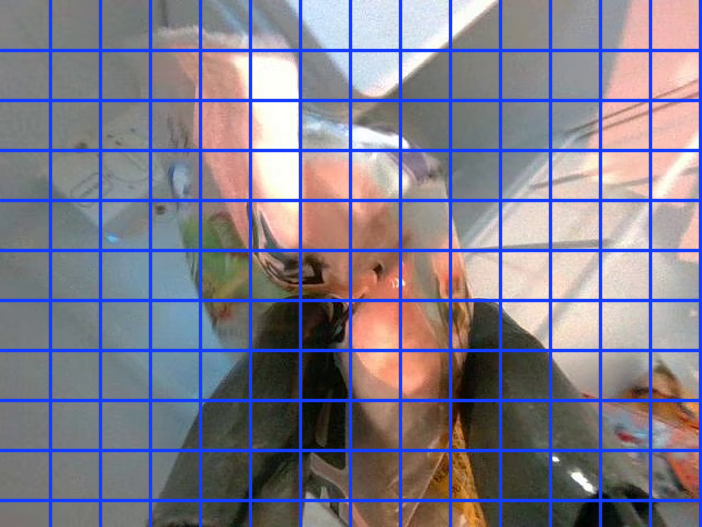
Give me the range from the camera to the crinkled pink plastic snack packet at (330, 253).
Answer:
2.8 inches
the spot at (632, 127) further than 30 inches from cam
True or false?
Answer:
False
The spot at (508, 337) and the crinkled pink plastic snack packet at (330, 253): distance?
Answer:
1.2 inches
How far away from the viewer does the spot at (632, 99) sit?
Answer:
10.6 inches
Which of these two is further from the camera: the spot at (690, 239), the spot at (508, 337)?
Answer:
The spot at (690, 239)
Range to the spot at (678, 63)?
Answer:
9.3 inches
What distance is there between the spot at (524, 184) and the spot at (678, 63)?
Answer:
4.3 inches
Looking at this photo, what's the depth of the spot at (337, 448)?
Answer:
3.1 inches
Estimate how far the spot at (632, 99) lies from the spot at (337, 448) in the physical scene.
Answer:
11.5 inches
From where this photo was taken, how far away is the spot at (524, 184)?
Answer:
12.4 inches
